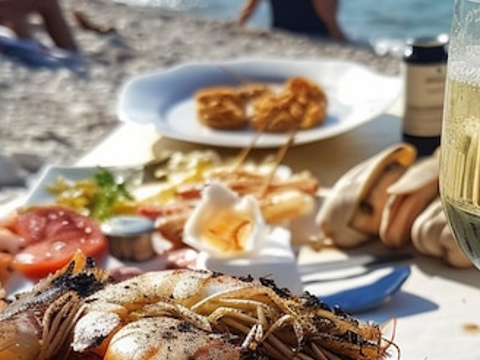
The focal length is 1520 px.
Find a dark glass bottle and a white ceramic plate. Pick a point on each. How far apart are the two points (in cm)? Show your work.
Dark glass bottle: at (423, 92), depth ≈ 111.7 cm
White ceramic plate: at (186, 79), depth ≈ 131.3 cm
Difference across the image ≈ 19.5 cm
Depth difference = 131.3 - 111.7 = 19.6 cm
Total distance = √(difference across the image² + depth difference²) = √(19.5² + 19.6²) = 27.6 cm
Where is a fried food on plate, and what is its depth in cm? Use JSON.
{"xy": [264, 106], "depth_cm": 120.9}
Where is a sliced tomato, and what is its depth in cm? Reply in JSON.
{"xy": [54, 239], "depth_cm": 99.3}
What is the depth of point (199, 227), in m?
0.987
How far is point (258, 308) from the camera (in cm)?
80.3
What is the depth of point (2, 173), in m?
1.757
